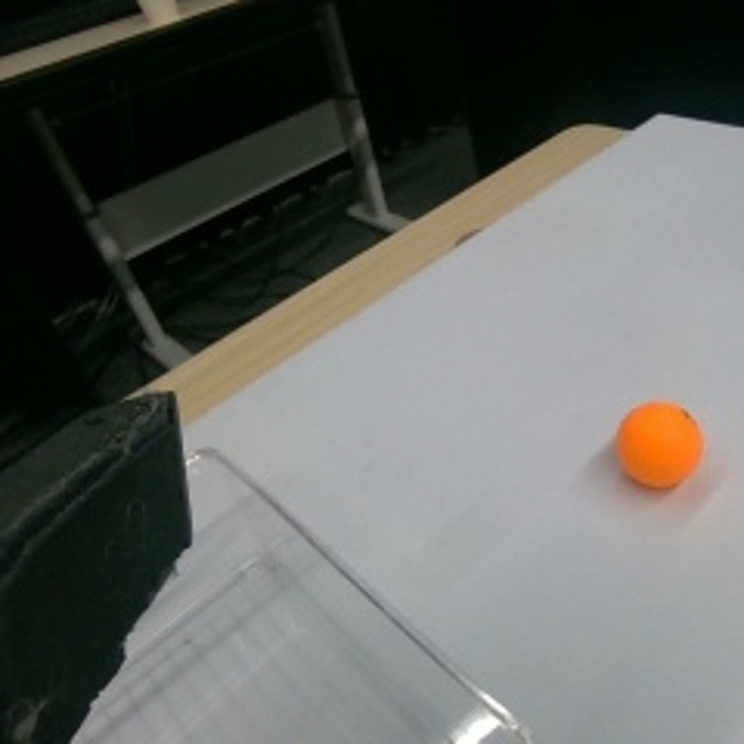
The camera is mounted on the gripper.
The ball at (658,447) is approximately 1.7 in in width.
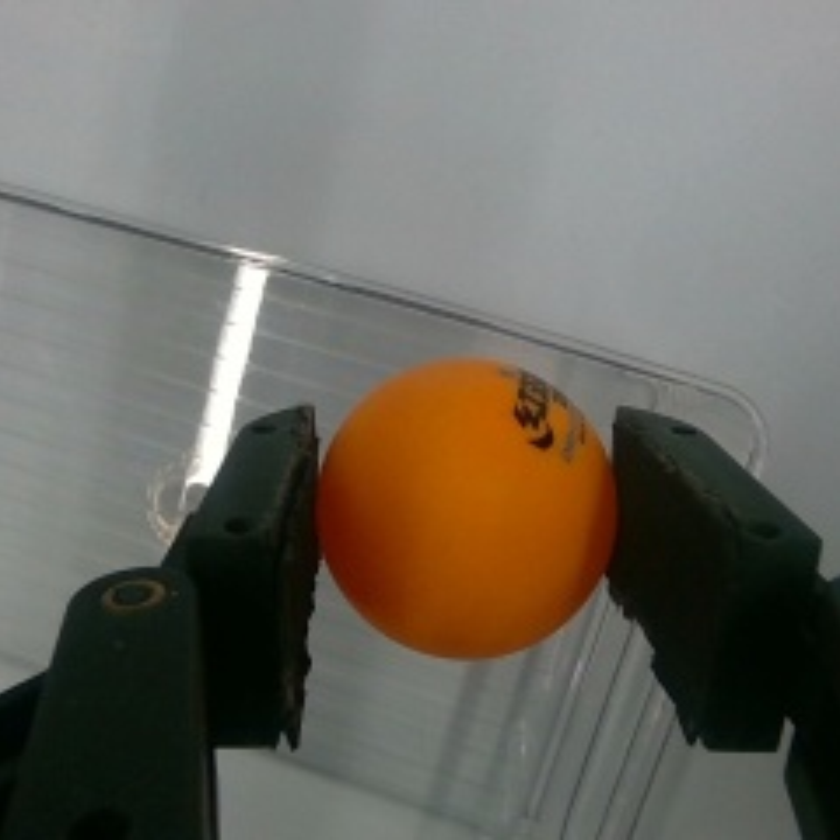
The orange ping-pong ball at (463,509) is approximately 1.3 in in width.
